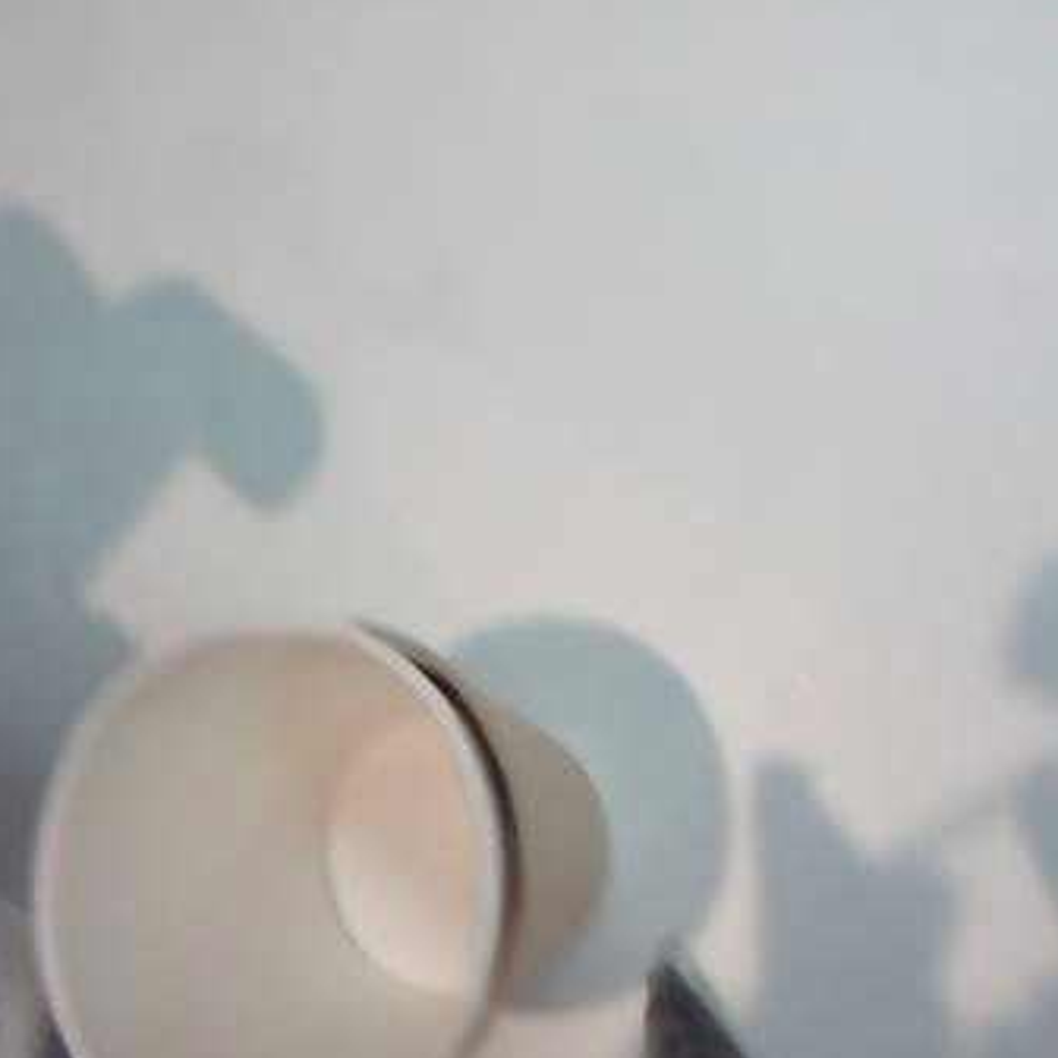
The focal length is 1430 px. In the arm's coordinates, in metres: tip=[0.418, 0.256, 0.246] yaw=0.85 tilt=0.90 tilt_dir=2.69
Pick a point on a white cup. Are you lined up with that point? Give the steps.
White cup: pixel (307, 848)
Going straight down, the gripper lands at: (746, 910)
Gap right in the picture ≈ -0.084 m
Gap up in the picture ≈ 0.009 m
Picture right, in the arm's axes = (cos(yaw), sin(yaw)) = (cos(0.85), sin(0.85)) = (0.660, 0.751)
Picture up, in the arm's axes = (-sin(yaw), cos(yaw)) = (-0.751, 0.660)
Move = gap right × picture right + gap up × picture up = -0.084 × (0.660, 0.751) + 0.009 × (-0.751, 0.660) = (-0.062, -0.057) m
New position = tip + move = (0.418, 0.256) + (-0.062, -0.057) = (0.356, 0.199) m
Distance to move = √((-0.062)² + (-0.057)²) = 0.084 m
Lined up (within 0.02 m)? 0.084 ≥ 0.02, so no
